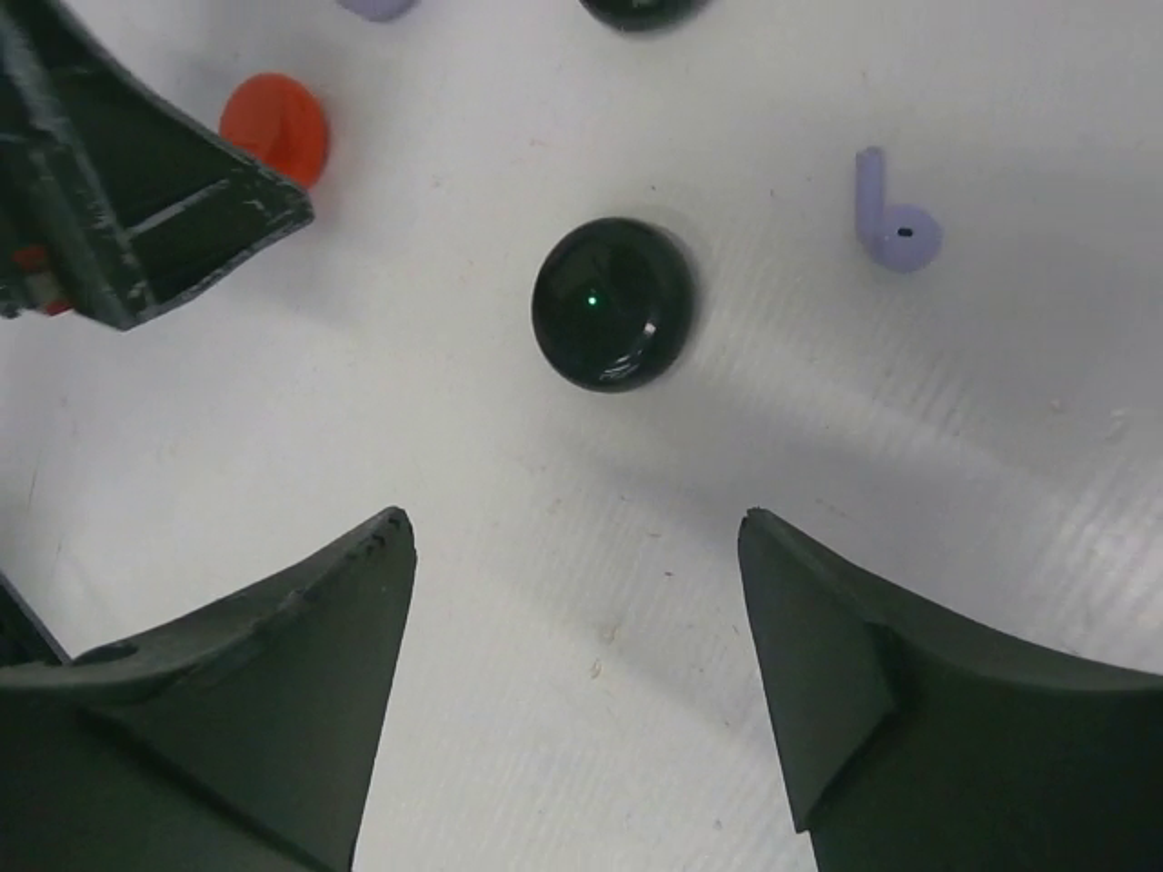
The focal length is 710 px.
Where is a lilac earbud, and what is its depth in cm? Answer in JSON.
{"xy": [894, 226], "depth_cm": 16.6}
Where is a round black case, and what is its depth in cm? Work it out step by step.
Location: (613, 302)
Edge pixels: (574, 384), (653, 226)
Apparent size = sqrt((653 - 574)^2 + (384 - 226)^2) = 177 px
Physical size: about 4.8 cm
Distance from the camera = focal length * physical size / apparent size = 710 * 4.8 / 177 = 19.3 cm
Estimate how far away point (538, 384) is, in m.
0.226
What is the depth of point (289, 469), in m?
0.287
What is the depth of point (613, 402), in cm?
21.3
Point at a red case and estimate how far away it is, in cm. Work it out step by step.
Location: (275, 128)
Edge pixels: (234, 93), (328, 151)
Apparent size = sqrt((328 - 234)^2 + (151 - 93)^2) = 110 px
Physical size: about 4.4 cm
Distance from the camera = focal length * physical size / apparent size = 710 * 4.4 / 110 = 28.4 cm
